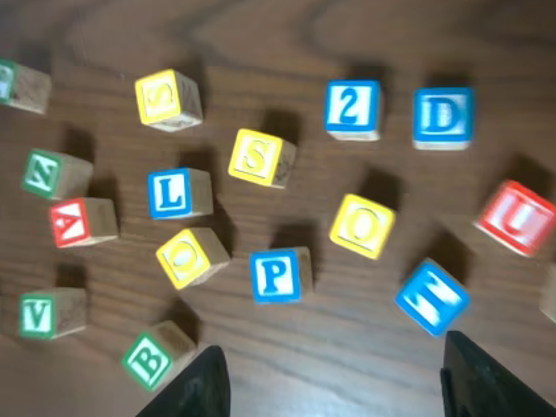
<question>Is the yellow-faced cube @ [166, 89] within a radius of 10 cm around the gripper fingertips?</question>
<answer>No.</answer>
<question>Checking alignment with the yellow cube @ [363, 221]: does the arm go left or right?</question>
<answer>Right for the yellow cube @ [363, 221].</answer>
<question>Along the approach axis only, how far from the fingertips to the yellow cube @ [363, 221]?</question>
<answer>15.1 cm or so.</answer>
